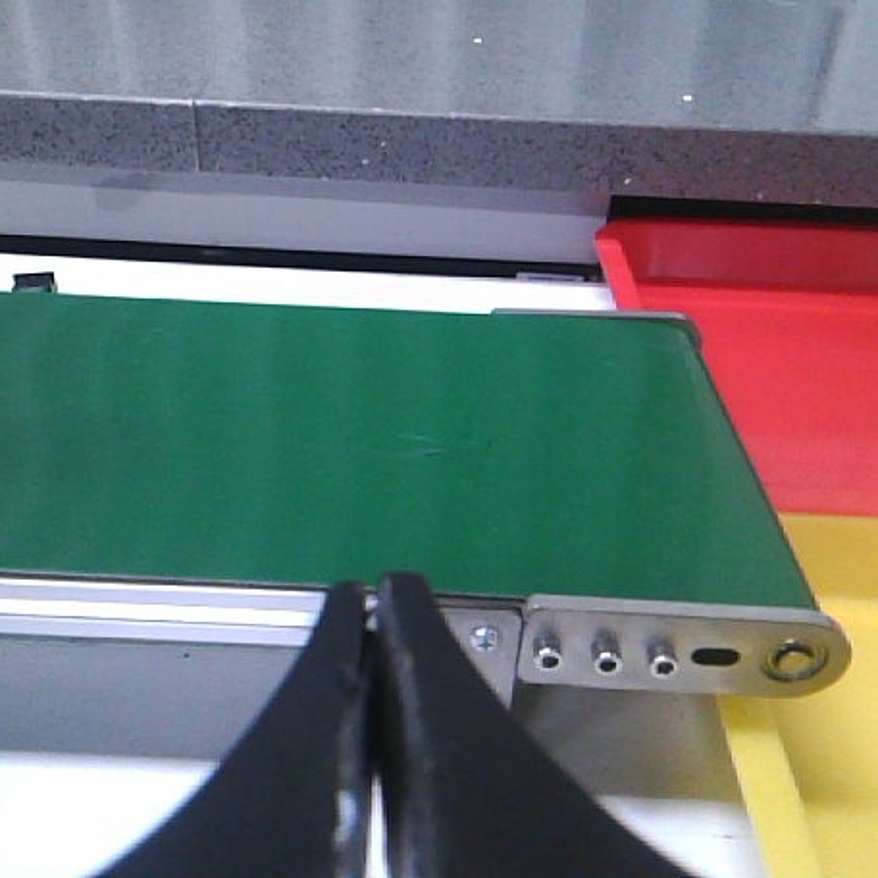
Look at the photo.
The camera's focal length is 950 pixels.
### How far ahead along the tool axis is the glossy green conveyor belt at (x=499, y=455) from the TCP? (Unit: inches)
6.6

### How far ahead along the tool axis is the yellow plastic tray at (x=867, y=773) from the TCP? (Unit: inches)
4.9

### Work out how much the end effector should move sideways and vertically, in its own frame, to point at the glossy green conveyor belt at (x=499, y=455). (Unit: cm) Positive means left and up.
(-3.5, -4.8)

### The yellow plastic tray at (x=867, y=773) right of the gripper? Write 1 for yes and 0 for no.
1

